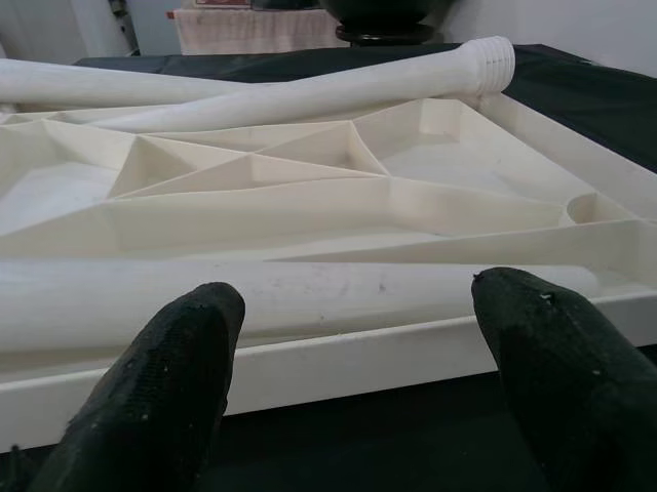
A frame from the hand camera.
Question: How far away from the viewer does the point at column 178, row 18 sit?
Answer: roughly 46.7 in

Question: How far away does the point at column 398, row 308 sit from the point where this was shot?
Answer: roughly 6.3 in

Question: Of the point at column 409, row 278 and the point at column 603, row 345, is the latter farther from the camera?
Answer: no

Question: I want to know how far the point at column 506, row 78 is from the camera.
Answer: roughly 13.9 in

